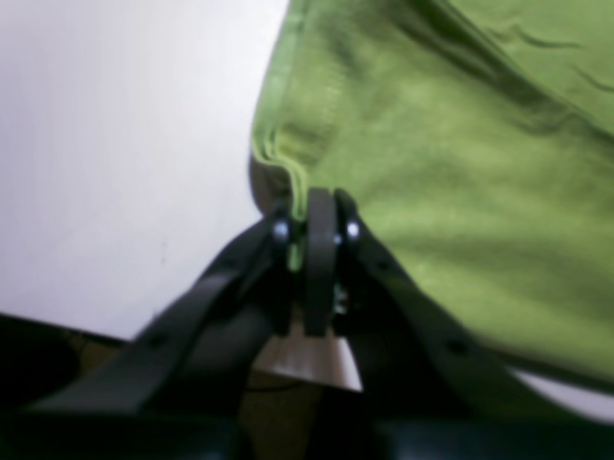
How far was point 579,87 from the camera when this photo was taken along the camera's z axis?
160mm

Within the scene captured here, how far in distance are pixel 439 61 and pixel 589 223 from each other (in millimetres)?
102

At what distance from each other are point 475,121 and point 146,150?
0.144 meters

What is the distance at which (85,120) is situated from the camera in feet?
0.463

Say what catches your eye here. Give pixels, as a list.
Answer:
- green hem (286, 160)

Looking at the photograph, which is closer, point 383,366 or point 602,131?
point 383,366

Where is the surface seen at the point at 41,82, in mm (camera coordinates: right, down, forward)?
(-108, -61, 141)

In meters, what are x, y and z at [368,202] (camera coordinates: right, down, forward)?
(0.025, -0.011, 0.143)

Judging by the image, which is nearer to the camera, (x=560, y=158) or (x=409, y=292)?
(x=409, y=292)

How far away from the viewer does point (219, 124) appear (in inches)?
5.71

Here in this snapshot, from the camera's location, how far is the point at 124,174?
0.460 feet

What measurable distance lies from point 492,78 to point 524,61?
0.056 ft

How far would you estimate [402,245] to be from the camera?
0.142 meters

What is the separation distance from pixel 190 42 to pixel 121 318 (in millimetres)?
117

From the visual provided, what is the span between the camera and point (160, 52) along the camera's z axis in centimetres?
14.6

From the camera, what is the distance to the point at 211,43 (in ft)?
0.485

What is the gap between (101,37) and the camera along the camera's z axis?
5.71 inches
